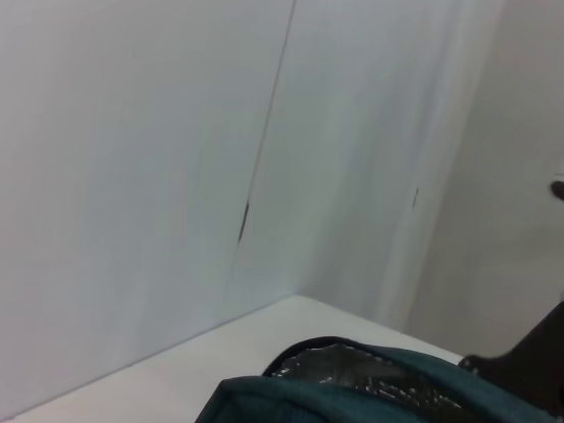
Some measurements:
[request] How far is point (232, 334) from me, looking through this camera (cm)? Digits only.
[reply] 68
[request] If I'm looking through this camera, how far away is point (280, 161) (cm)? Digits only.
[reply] 68
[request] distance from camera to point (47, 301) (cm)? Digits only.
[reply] 43
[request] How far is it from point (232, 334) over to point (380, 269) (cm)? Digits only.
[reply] 61
